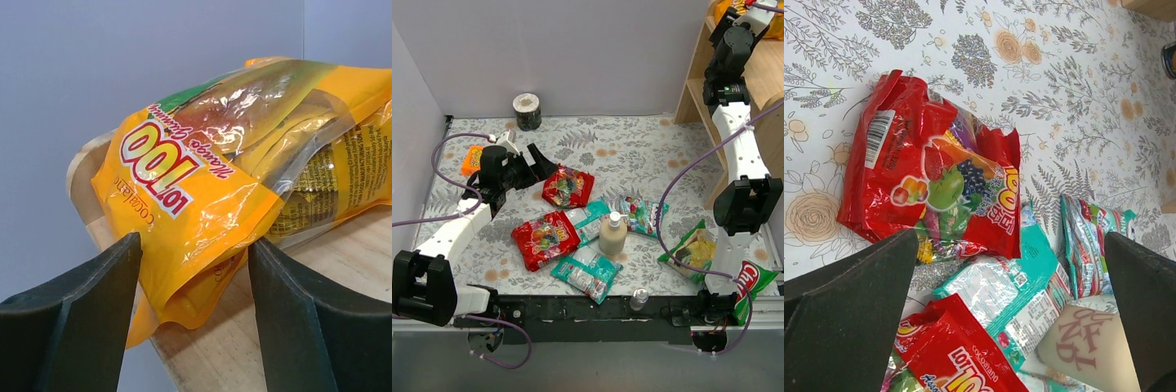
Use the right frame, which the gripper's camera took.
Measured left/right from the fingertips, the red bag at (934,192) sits 61 mm left.
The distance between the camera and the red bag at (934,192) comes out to 253 mm.
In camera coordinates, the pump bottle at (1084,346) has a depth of 321 mm.
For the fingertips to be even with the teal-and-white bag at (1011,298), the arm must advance 49 mm.
